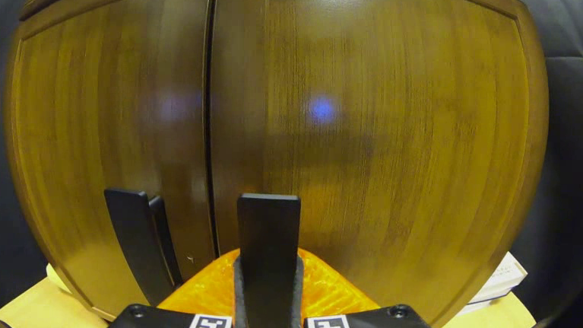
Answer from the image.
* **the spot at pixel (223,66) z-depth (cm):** 11.7
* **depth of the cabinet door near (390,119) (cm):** 12.8
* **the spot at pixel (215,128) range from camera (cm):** 12.3
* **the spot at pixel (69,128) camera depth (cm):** 12.8
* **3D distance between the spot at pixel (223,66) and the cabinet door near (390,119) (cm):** 9.8
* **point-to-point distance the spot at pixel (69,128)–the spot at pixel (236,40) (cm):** 15.2
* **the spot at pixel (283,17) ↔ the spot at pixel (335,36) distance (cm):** 3.1
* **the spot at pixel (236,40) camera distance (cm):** 11.4
